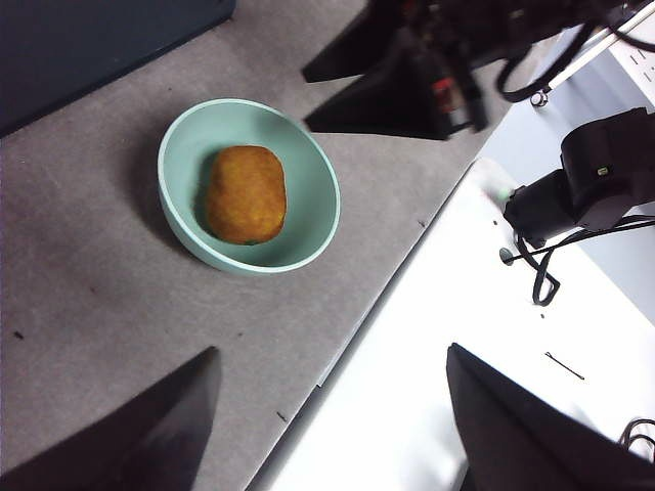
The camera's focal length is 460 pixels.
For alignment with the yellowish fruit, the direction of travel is left.
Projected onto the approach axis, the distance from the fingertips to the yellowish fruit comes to 191 mm.
